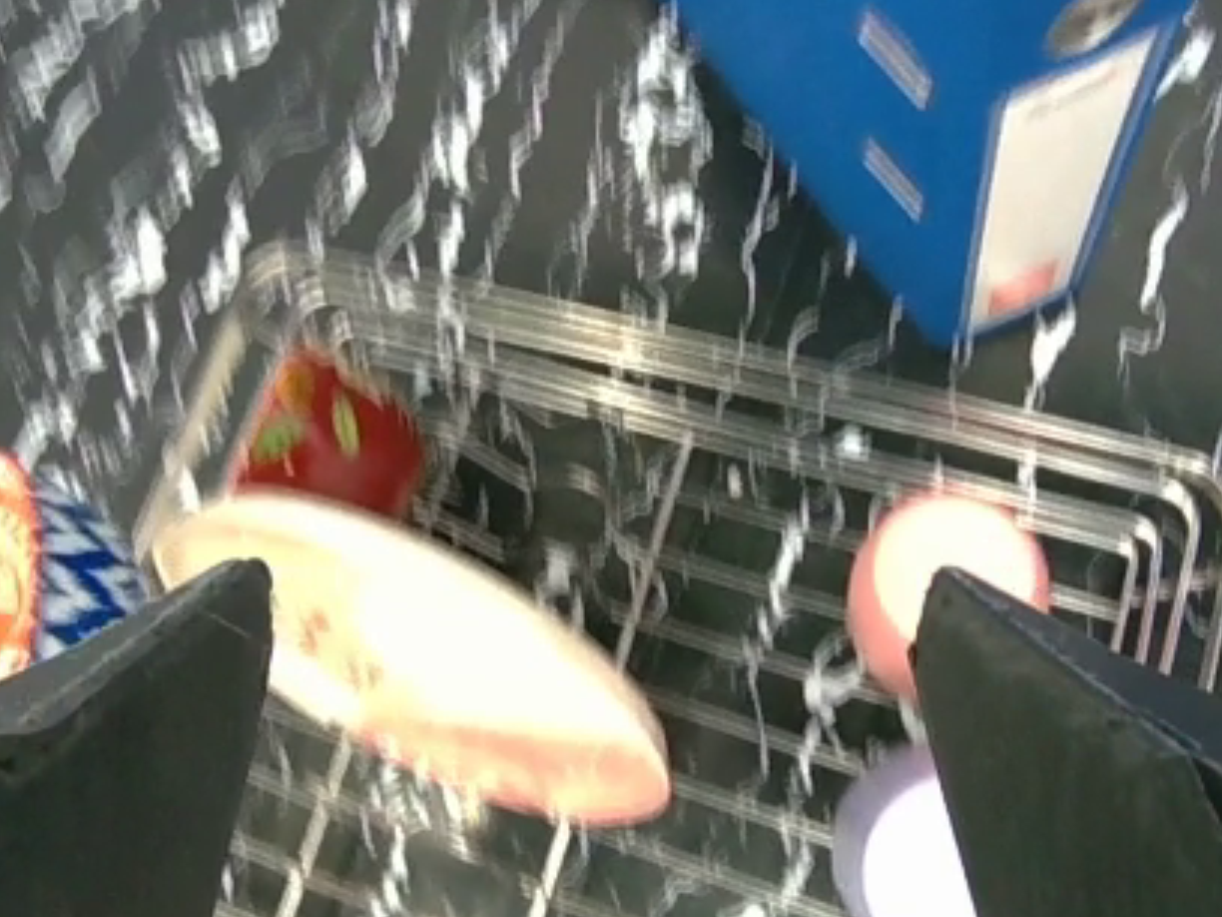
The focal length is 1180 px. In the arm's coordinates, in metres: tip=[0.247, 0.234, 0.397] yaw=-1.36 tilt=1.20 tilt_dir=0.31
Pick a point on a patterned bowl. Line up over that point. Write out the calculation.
Patterned bowl: pixel (13, 570)
Where the gripper would land: (810, 748)
Error right in the picture ≈ -0.150 m
Error up in the picture ≈ 0.025 m
Picture right, in the arm's axes = (cos(yaw), sin(yaw)) = (cos(-1.36), sin(-1.36)) = (0.209, -0.978)
Picture up, in the arm's axes = (-sin(yaw), cos(yaw)) = (0.978, 0.209)
Move = error right × picture right + error up × picture up = -0.150 × (0.209, -0.978) + 0.025 × (0.978, 0.209) = (-0.007, 0.152) m
Target = tip + move = (0.247, 0.234) + (-0.007, 0.152) = (0.240, 0.386) m
Distance to move = √((-0.007)² + 0.152²) = 0.152 m
Lined up to begin with (within 0.02 m)? 0.152 ≥ 0.02, so no
